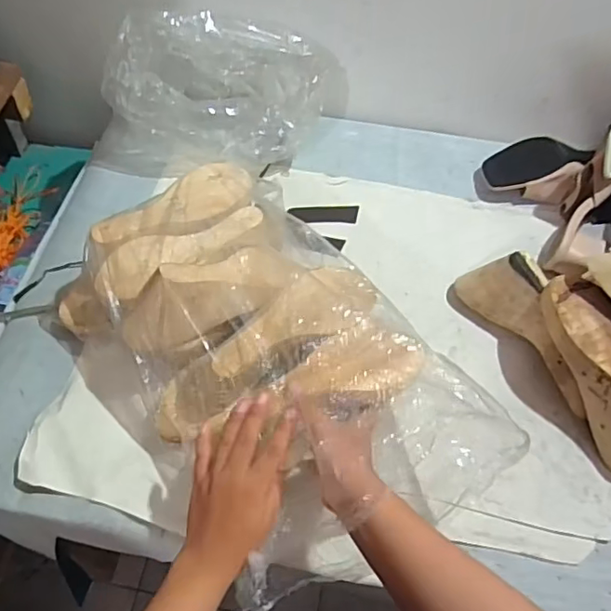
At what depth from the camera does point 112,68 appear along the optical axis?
2.343 ft

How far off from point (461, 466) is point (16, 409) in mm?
483

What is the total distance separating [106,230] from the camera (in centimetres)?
60.1

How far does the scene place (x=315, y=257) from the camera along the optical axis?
677 millimetres

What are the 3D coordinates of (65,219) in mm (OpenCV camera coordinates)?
(-337, -119, 764)

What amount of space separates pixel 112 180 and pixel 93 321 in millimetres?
266

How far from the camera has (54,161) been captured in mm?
1042

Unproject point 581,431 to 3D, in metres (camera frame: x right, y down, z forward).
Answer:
(0.313, 0.145, 0.629)

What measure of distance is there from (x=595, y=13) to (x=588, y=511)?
2.074 ft

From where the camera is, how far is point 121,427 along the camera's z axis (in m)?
0.598

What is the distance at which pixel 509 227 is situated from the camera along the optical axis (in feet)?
2.634

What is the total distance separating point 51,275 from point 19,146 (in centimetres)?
44.5

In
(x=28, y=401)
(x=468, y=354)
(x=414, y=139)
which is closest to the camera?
(x=28, y=401)

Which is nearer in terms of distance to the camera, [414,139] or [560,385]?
[560,385]

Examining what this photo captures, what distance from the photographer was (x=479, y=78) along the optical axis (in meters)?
0.866

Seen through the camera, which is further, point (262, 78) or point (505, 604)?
point (262, 78)

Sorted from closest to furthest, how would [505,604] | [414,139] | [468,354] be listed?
[505,604] < [468,354] < [414,139]

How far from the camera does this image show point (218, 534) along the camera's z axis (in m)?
0.436

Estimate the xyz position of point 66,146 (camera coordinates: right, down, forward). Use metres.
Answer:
(-0.461, -0.303, 1.058)

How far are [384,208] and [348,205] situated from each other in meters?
0.052

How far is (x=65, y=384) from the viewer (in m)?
0.625

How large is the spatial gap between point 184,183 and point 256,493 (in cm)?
37.3
